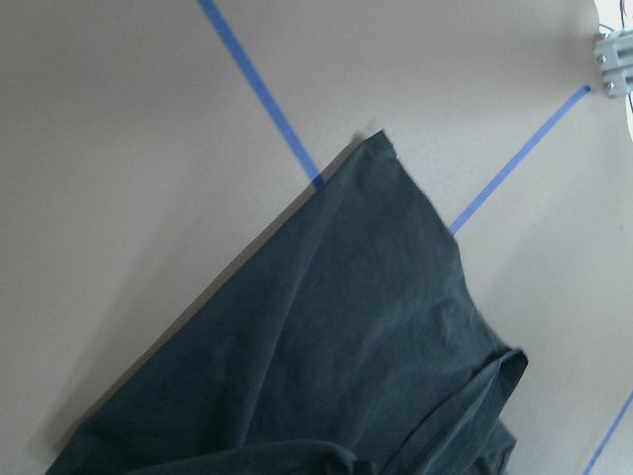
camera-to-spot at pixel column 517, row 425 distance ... 0.50m
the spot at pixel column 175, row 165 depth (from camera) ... 0.30m
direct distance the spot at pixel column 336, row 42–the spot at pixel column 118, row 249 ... 0.22m
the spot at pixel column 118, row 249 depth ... 0.29m
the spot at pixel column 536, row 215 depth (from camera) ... 0.49m
